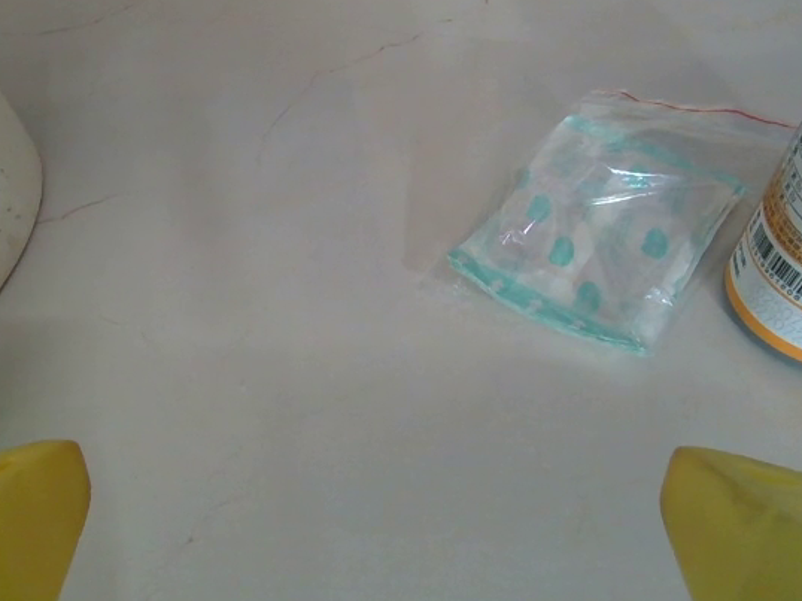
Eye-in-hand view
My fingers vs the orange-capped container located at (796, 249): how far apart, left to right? Roughly 0.102 m right.
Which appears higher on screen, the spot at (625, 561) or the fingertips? In the image, the fingertips appear higher than the spot at (625, 561).
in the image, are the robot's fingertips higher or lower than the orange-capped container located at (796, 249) The robot's fingertips are lower in the image.
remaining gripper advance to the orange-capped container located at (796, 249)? 0.060 m from the fingertips.
